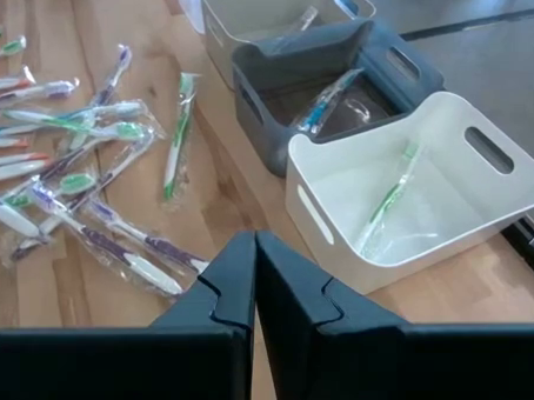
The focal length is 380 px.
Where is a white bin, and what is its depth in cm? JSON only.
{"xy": [464, 199], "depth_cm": 38.9}
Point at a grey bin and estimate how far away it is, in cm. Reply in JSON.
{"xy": [282, 78], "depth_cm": 47.1}
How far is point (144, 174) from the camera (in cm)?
40.7
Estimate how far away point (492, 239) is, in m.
0.368
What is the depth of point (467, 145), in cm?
37.1
